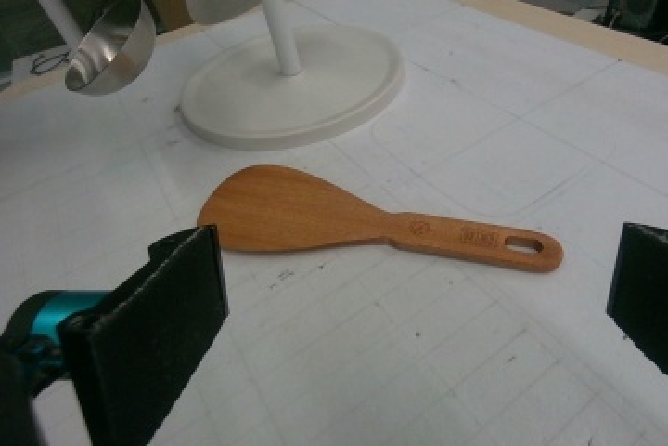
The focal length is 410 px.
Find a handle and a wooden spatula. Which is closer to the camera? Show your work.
Handle: pixel (524, 249), depth: about 22.4 cm
Wooden spatula: pixel (275, 209), depth: about 26.1 cm
Depths: 22.4 < 26.1
Answer: handle
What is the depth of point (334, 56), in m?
0.390
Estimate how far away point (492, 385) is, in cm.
17.8
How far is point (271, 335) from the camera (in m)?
0.207
